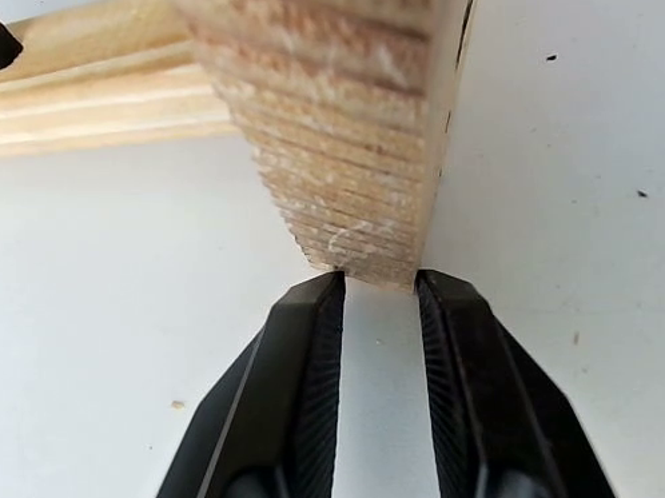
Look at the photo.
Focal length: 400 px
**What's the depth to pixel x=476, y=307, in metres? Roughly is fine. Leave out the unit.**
0.07

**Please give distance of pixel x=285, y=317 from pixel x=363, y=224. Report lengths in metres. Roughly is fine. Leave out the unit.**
0.02

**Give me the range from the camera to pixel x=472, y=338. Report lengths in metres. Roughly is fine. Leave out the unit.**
0.06

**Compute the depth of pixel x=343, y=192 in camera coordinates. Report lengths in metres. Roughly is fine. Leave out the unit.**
0.06

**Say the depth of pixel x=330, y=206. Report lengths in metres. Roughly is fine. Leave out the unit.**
0.07

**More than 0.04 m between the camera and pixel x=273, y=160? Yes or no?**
Yes.

